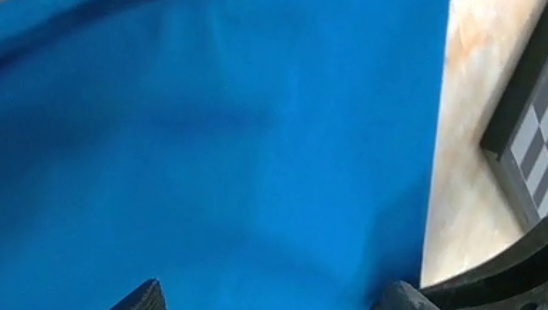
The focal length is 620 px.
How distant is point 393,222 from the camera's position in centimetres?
33.1

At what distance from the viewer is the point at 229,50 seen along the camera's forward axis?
0.208 m

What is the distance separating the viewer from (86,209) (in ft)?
0.598

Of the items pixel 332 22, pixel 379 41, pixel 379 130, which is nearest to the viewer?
pixel 332 22

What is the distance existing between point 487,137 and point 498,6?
0.092 meters

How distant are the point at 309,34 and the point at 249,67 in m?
0.034

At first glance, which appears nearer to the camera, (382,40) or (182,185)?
(182,185)

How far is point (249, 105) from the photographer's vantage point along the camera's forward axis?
8.83 inches

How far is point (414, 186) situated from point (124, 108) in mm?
194

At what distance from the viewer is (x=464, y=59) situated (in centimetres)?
37.4

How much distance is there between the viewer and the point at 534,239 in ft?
1.135

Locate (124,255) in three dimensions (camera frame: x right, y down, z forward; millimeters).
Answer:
(-49, 33, 200)

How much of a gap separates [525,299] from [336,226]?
0.110 m

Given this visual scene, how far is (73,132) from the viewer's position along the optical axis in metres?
0.171

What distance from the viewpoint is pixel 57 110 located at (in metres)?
0.166

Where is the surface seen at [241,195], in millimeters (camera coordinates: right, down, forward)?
(-13, 16, 237)

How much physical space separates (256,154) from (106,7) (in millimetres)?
85

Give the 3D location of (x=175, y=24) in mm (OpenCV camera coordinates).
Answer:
(-29, -38, 188)

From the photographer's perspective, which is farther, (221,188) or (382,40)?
(382,40)

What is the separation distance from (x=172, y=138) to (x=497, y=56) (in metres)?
0.284

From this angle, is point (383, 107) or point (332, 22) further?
point (383, 107)

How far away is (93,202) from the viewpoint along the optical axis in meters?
0.183

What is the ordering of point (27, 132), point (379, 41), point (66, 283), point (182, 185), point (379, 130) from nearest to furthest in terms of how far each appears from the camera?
point (27, 132), point (66, 283), point (182, 185), point (379, 41), point (379, 130)
